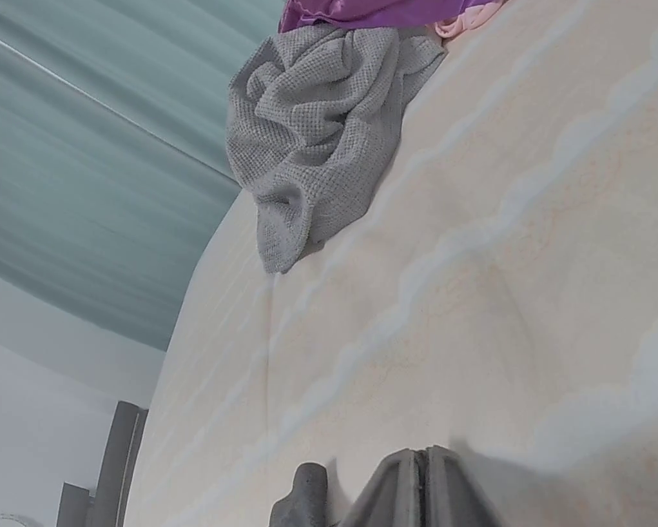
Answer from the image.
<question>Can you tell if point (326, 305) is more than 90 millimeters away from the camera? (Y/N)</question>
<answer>Y</answer>
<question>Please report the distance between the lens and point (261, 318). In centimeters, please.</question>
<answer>Depth: 29.3 centimeters.</answer>
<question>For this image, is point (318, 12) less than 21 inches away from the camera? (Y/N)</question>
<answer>Y</answer>
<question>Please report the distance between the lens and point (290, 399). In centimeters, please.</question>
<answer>Somewhere near 18.4 centimeters.</answer>
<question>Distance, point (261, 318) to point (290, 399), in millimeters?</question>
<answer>approx 118 millimeters</answer>
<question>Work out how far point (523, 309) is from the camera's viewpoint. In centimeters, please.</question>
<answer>8.4 centimeters from the camera.</answer>
